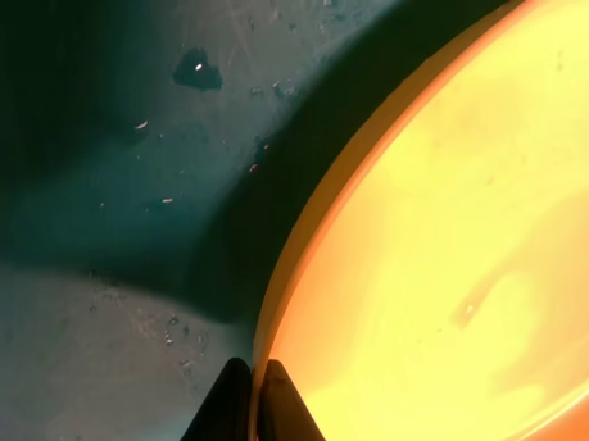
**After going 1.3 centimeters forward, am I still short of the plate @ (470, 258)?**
Yes

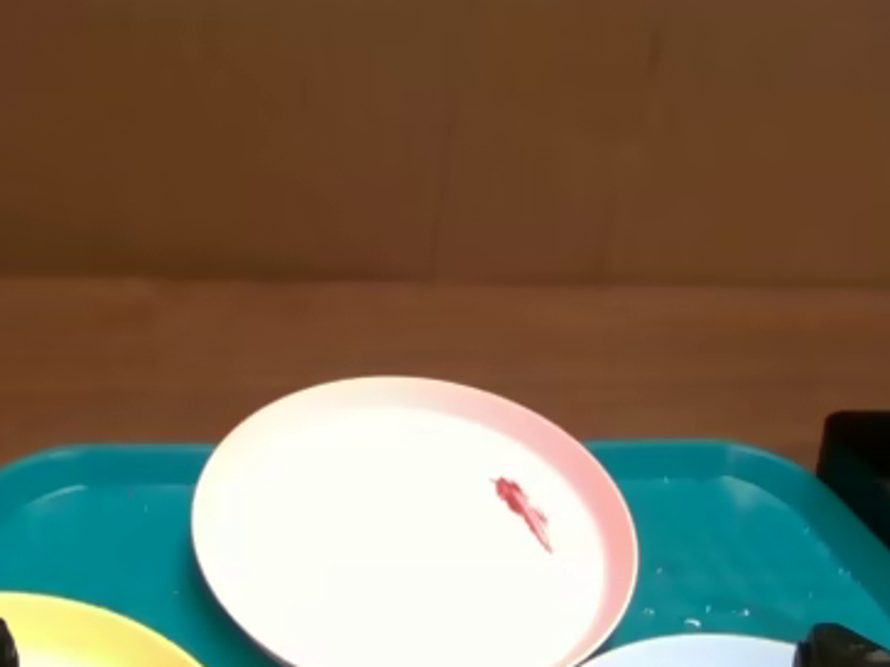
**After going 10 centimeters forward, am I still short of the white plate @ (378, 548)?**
Yes

